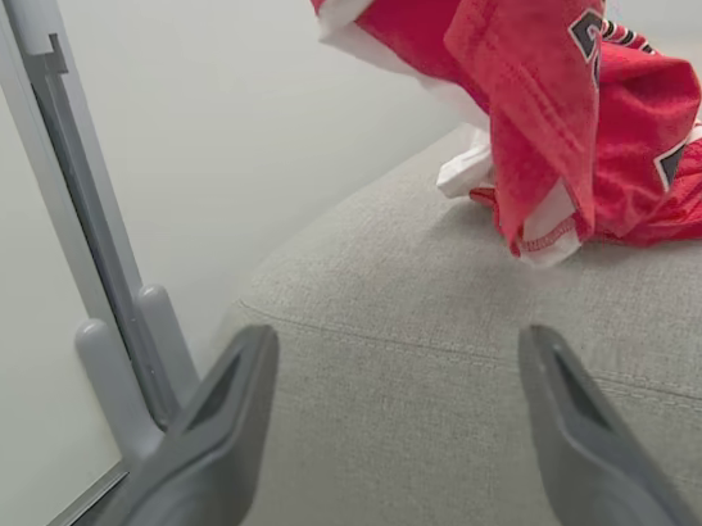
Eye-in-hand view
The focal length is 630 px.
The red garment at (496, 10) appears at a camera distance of 24.3 cm.
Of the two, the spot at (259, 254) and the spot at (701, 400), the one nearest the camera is the spot at (701, 400).
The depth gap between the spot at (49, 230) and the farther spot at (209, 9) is 13.6 cm.
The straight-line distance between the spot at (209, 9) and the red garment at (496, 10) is 57.3 cm.
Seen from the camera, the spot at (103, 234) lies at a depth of 65.6 cm.
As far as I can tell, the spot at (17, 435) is 59.1 cm from the camera.
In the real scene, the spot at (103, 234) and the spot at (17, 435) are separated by 20.6 cm, point to point.
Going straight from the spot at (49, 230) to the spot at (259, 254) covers 30.1 cm.
